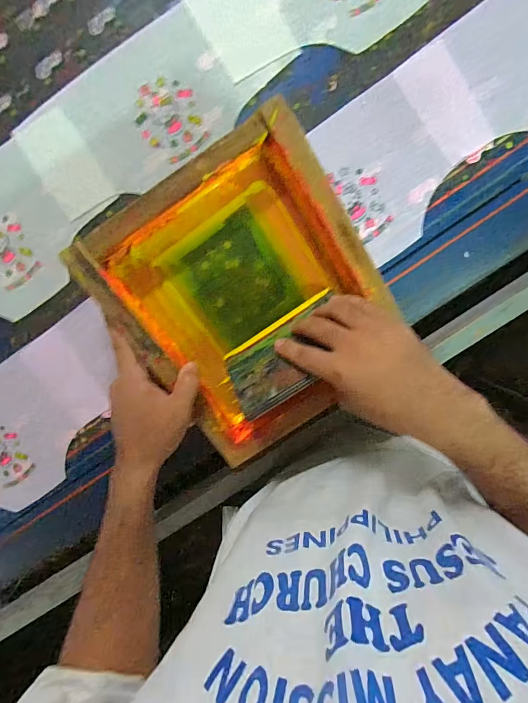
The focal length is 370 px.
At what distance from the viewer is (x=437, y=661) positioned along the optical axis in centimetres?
19.4

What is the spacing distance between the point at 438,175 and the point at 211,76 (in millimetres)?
277

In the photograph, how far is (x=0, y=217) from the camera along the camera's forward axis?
1.468 ft

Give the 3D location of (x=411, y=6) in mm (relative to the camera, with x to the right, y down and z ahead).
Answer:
(157, -368, 399)

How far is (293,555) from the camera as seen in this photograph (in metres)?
0.308

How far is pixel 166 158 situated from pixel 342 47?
0.229 metres

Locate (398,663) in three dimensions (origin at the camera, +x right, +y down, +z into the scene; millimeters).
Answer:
(72, 167, 200)

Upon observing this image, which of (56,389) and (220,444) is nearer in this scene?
(220,444)

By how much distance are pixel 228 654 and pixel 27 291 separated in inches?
17.32

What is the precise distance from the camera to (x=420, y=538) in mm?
305

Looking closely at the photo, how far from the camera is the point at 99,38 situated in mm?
421

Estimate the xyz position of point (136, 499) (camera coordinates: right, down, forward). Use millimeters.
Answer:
(-126, 145, 368)

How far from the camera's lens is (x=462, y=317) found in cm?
47.6

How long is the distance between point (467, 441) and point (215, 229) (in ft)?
1.022

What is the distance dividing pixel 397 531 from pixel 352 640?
0.408 ft

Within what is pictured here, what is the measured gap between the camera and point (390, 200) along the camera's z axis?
426 millimetres

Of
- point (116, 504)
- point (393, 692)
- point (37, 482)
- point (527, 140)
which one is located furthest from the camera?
point (37, 482)

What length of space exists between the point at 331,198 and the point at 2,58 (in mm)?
416

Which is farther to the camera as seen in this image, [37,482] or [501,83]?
[37,482]

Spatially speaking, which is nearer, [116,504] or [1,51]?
[116,504]

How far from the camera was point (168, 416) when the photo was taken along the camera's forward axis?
37.7cm

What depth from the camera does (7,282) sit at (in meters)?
0.462

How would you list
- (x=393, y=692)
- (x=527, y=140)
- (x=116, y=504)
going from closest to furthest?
(x=393, y=692) < (x=116, y=504) < (x=527, y=140)
